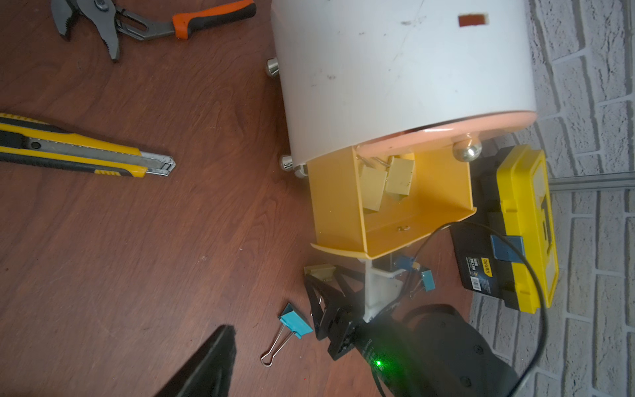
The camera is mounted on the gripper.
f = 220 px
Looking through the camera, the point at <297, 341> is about 14 inches away.
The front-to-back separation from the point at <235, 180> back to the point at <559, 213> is 14 inches.
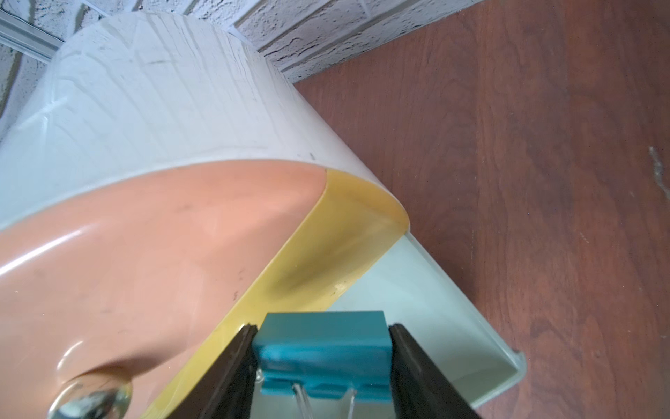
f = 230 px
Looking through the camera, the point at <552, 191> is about 7 inches away.
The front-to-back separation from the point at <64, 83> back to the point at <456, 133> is 5 inches.
